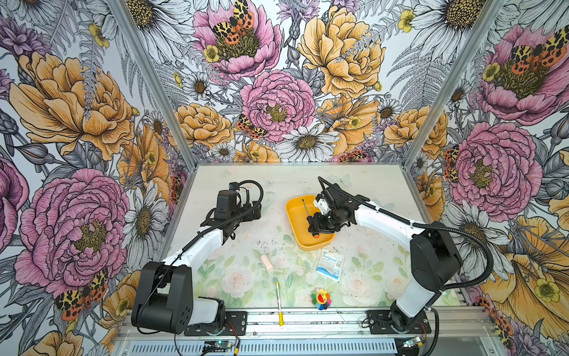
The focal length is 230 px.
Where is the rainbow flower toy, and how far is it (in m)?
(320, 297), 0.793 m
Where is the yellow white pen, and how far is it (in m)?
(281, 316), 0.766 m
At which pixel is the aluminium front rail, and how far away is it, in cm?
(346, 333), 74.0 cm
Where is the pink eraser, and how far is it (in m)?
(267, 264), 0.857 m
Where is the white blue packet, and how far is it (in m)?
(330, 264), 0.878 m
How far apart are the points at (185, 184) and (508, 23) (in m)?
1.434
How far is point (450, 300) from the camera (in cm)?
80.0
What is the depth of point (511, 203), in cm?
69.3
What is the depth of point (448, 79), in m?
0.910
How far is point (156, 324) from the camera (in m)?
0.425
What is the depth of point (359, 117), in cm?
106.1
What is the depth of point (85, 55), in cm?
62.0
